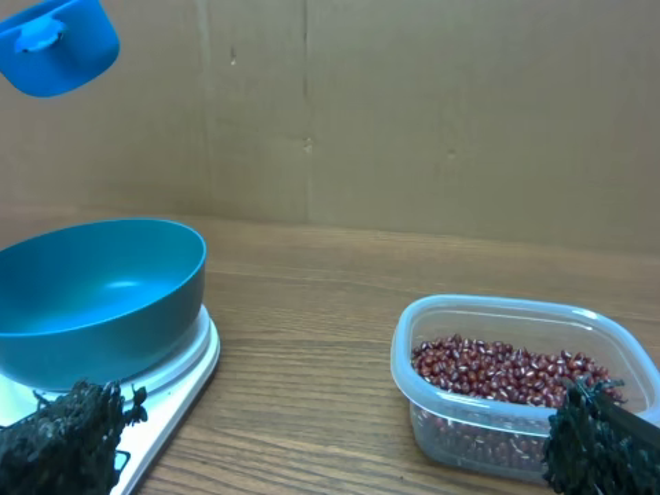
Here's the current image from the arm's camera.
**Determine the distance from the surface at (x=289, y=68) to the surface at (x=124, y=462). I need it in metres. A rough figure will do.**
0.47 metres

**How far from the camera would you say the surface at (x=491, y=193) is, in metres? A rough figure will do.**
0.58 metres

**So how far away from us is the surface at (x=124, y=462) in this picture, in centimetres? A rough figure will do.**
27 centimetres

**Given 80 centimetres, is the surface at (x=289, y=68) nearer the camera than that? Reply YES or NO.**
YES

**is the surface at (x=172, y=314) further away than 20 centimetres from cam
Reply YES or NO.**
YES

